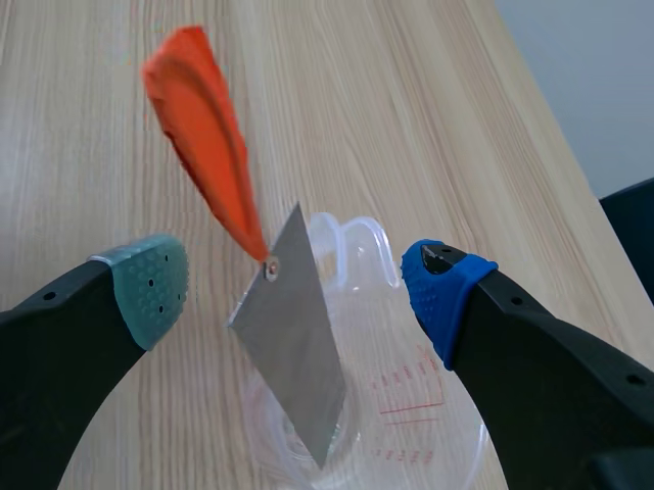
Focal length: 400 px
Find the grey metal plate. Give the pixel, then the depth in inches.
<297, 357>, 5.7 inches
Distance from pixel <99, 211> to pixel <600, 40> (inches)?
38.3 inches.
